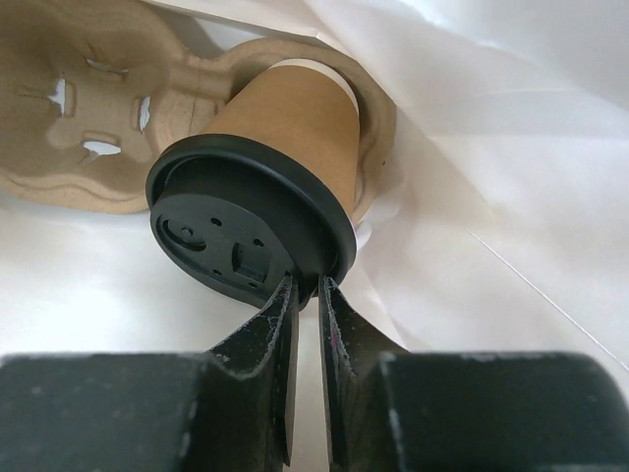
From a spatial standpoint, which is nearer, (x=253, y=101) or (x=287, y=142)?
(x=287, y=142)

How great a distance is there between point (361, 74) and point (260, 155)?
4.42 inches

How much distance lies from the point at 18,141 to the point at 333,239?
20.5 cm

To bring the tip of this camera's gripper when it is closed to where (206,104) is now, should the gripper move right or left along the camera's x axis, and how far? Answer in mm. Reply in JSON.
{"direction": "left", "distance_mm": 59}

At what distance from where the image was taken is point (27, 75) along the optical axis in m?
0.211

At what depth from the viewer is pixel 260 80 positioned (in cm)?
19.0

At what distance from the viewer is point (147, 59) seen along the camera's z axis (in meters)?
0.211

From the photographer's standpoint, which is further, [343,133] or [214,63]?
[214,63]

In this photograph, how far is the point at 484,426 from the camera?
0.031 metres

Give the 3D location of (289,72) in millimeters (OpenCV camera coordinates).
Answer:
(-12, -83, 192)

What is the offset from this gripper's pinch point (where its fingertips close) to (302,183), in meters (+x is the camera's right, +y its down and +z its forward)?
(-0.002, -0.040, -0.013)

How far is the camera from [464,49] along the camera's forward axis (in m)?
0.208

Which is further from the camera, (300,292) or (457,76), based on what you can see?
(457,76)

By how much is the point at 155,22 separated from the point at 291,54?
2.85 inches

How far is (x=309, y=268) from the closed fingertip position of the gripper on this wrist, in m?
0.011

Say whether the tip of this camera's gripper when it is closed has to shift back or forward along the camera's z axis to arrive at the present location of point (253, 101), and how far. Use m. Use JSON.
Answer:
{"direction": "forward", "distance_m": 0.020}

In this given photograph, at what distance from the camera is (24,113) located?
0.718 ft

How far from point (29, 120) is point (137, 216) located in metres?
0.080

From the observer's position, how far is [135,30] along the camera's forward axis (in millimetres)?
201

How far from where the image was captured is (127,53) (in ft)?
0.689

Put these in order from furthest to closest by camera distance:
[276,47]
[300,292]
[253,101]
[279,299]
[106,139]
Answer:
[106,139] → [276,47] → [253,101] → [300,292] → [279,299]

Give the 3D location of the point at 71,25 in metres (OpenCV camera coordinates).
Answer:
(-0.127, -0.111, 0.199)

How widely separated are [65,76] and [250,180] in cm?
16.1

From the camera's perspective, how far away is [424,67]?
0.213 meters

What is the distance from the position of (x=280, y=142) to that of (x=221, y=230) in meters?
0.041

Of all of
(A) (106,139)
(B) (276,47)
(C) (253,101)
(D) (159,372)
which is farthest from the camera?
(A) (106,139)

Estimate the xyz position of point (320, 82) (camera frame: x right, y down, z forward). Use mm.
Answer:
(4, -77, 191)
